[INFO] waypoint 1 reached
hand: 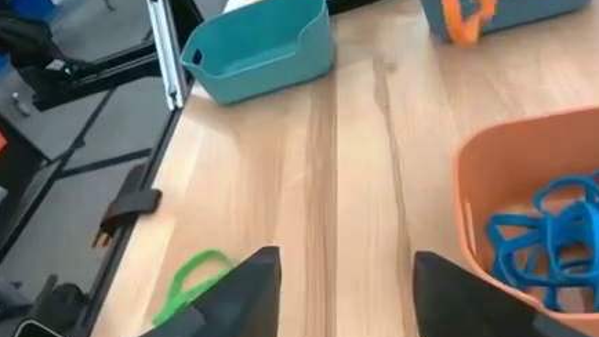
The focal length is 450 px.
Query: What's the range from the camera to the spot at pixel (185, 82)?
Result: The camera is 529 millimetres from the spot at pixel (185, 82).
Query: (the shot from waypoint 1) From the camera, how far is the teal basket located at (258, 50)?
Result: Looks like 522 millimetres.
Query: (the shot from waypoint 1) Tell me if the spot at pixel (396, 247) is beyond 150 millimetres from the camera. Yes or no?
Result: Yes
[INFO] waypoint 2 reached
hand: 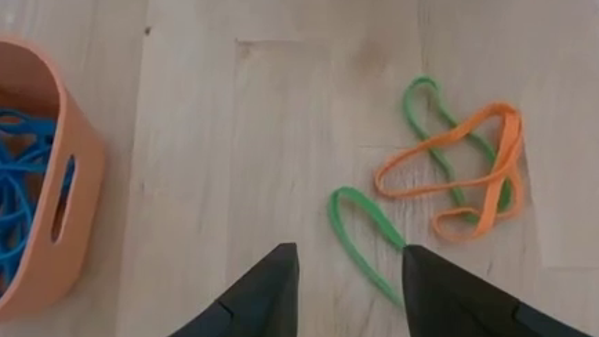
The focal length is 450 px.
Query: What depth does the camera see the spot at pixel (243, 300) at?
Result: 74 millimetres.
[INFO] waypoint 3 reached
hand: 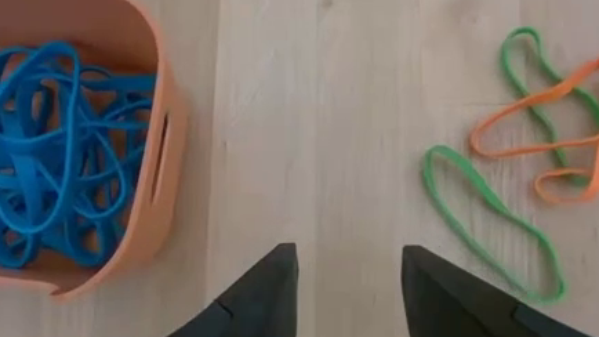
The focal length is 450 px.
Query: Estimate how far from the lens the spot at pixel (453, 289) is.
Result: Around 79 millimetres.
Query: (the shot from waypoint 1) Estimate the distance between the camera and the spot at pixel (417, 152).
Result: About 326 millimetres.
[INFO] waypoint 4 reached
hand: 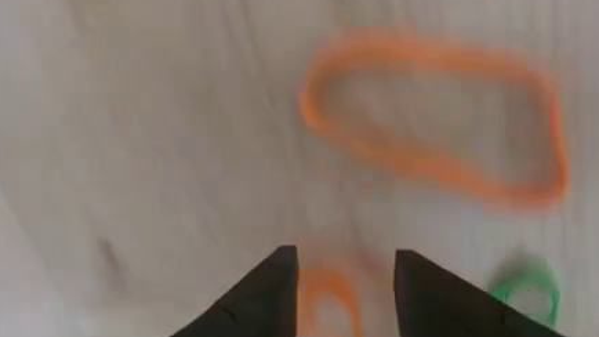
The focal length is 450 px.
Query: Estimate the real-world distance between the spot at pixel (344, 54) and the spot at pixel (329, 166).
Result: Roughly 31 millimetres.
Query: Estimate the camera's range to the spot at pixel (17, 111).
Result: About 133 millimetres from the camera.
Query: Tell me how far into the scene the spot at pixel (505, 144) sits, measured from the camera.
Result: 118 millimetres.
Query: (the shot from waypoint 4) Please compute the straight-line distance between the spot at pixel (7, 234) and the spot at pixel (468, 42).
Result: approx 153 millimetres
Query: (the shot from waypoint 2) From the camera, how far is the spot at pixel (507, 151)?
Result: The depth is 201 millimetres.
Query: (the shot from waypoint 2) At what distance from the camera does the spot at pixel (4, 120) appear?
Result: Its depth is about 195 millimetres.
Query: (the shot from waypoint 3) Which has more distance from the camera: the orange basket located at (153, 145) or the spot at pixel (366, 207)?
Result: The spot at pixel (366, 207), by depth.
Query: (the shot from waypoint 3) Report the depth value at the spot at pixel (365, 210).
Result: The camera is 191 millimetres from the spot at pixel (365, 210).
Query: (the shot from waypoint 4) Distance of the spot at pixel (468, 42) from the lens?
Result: It's roughly 111 millimetres from the lens.
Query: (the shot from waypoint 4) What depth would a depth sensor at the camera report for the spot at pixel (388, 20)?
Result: The depth is 112 millimetres.
